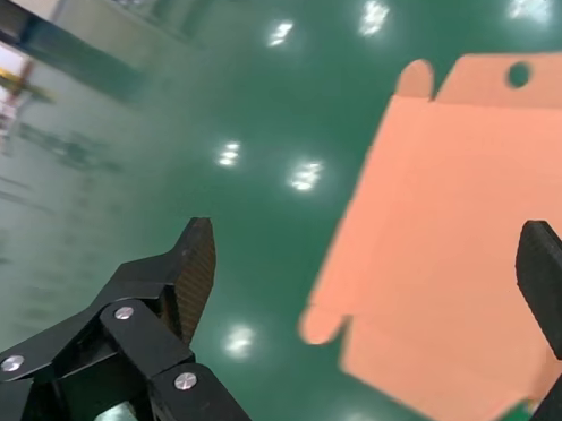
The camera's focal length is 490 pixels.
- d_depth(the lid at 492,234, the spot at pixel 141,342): 0.302 m
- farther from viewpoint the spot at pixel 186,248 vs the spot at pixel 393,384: the spot at pixel 393,384
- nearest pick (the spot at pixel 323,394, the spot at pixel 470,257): the spot at pixel 470,257
